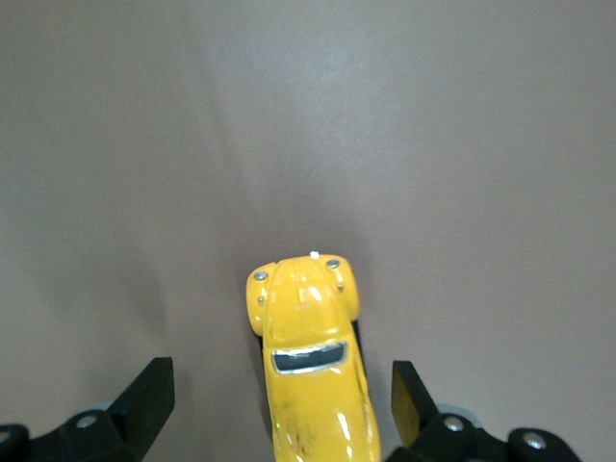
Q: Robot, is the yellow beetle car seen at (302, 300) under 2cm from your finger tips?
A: no
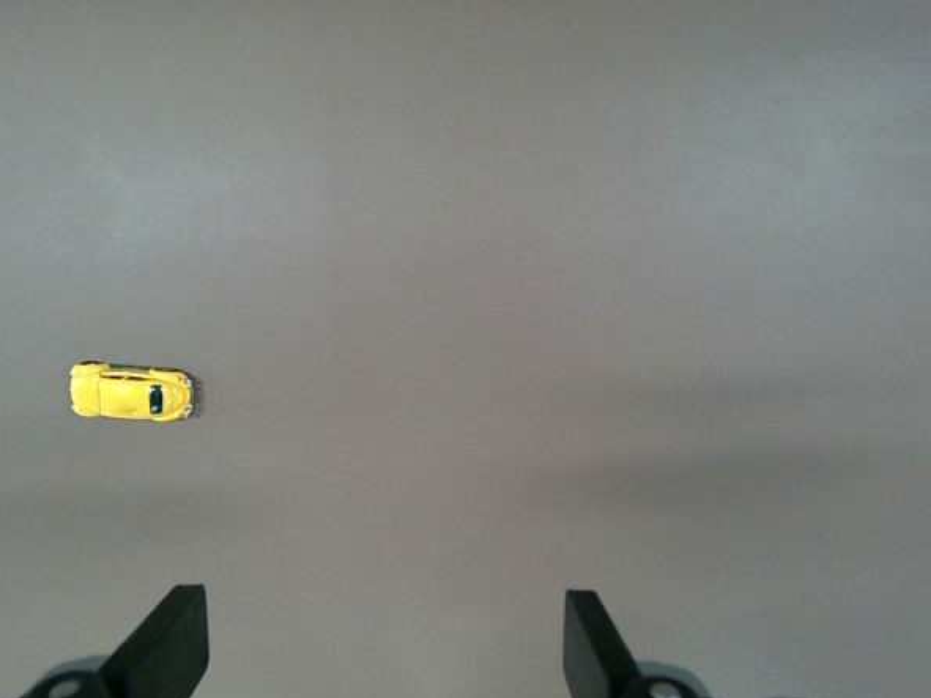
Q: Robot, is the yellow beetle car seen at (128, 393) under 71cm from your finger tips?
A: yes
